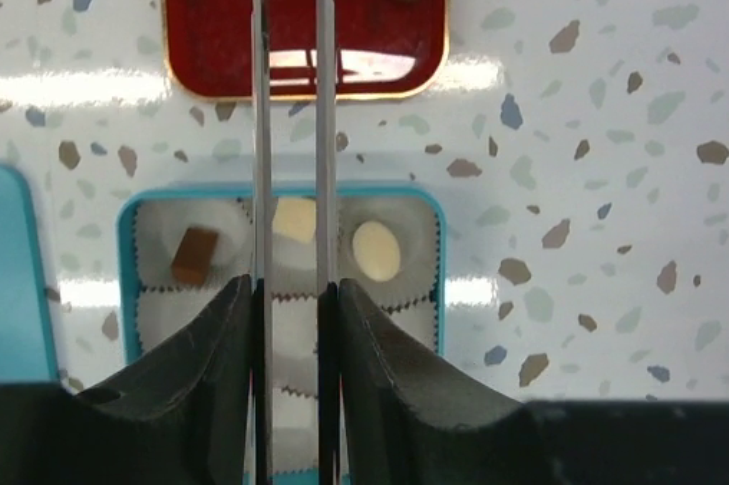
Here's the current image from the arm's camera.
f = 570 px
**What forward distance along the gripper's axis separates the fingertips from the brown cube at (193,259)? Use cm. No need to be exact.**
Around 12 centimetres.

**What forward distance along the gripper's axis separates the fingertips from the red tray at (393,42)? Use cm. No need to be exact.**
Around 22 centimetres.

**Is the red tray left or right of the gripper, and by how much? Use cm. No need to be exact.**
Right 6 centimetres.

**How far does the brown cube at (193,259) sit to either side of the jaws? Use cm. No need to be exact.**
Left 6 centimetres.

